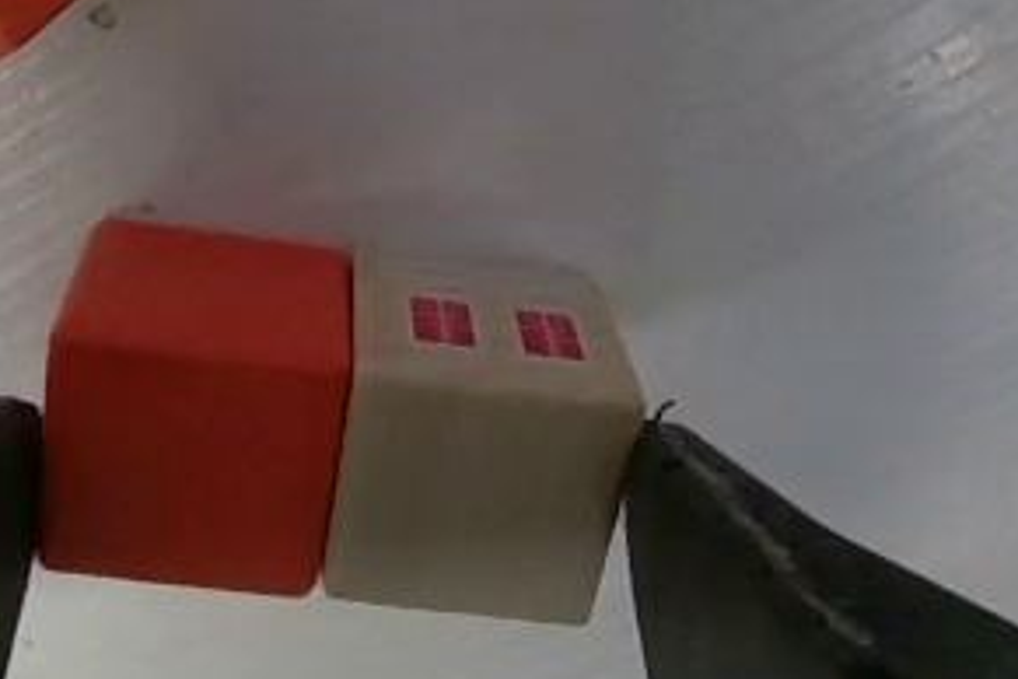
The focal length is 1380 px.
Of the two ends of the x-interval covering the pale tan cube at x=495, y=383 and the red-orange cube at x=197, y=355, which, right or left, is set by the red-orange cube at x=197, y=355?
Options: right | left
left
Nudge the pale tan cube at x=495, y=383 a little rightward in the picture: are the red-orange cube at x=197, y=355 and the pale tan cube at x=495, y=383 then closer together or further apart?
Options: further apart | closer together
further apart
